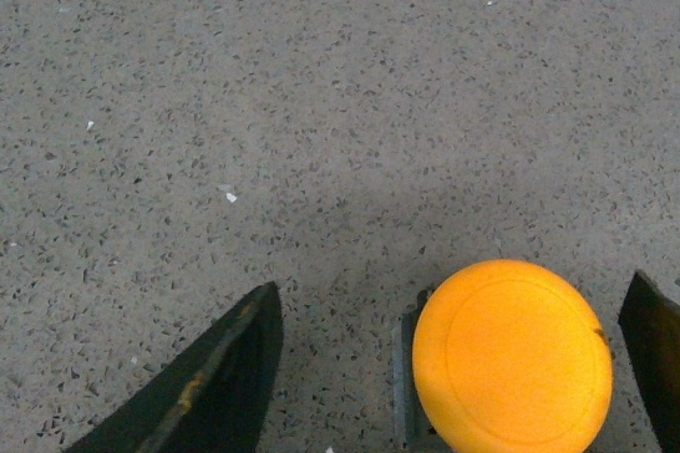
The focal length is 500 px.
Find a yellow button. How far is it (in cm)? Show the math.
Position in the image: (513, 357)
Edges: (414, 367), (610, 367)
Size in pixels = 610 - 414 = 196 px
Physical size ≈ 3.7 cm
Depth = focal length × physical size / size in pixels = 500 × 3.7 / 196 = 9.4 cm
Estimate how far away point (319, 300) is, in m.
0.16
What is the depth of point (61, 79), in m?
0.18
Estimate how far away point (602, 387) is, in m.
0.09
